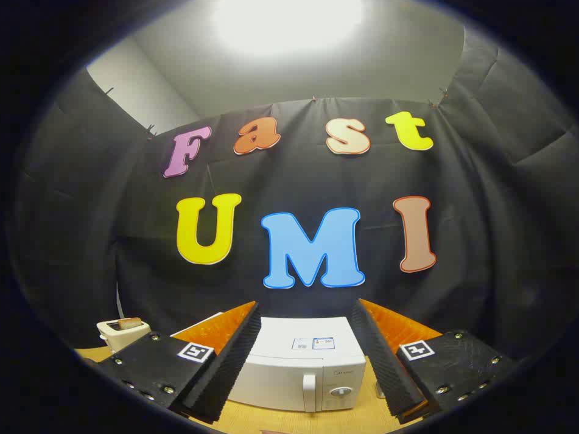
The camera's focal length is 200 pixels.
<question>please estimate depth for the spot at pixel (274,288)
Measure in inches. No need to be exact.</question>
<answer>23 in</answer>
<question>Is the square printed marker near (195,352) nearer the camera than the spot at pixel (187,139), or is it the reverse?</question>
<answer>the square printed marker near (195,352)</answer>
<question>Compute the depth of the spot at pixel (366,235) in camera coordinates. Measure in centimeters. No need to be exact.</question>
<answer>58 cm</answer>
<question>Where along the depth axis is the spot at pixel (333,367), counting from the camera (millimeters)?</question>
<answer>227 mm</answer>
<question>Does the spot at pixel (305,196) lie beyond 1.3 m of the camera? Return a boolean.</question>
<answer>false</answer>
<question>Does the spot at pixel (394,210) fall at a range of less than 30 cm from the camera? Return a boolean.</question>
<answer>false</answer>
